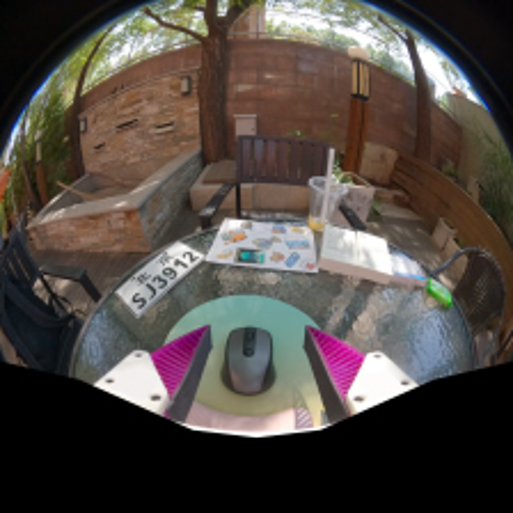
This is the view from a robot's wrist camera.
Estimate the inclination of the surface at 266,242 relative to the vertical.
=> 90°
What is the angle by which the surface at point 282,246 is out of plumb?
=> 89°
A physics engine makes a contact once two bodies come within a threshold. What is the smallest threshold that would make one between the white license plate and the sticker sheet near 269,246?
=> 0.3 in
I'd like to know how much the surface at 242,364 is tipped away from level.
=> 7°
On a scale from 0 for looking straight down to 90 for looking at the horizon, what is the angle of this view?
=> 49°
